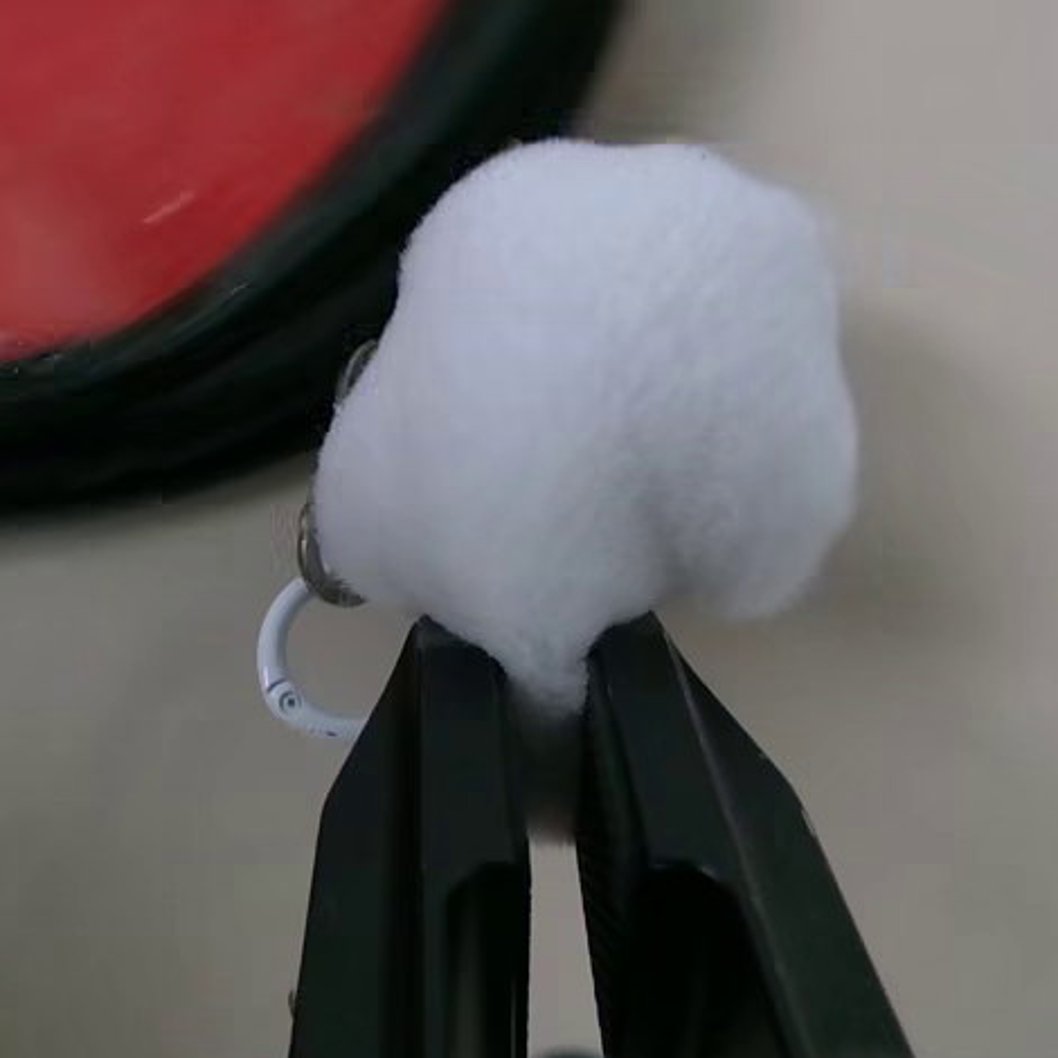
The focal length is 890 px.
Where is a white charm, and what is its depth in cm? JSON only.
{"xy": [599, 395], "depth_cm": 6.8}
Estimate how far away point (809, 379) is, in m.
0.075
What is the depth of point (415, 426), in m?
0.074
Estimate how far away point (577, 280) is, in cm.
7.0
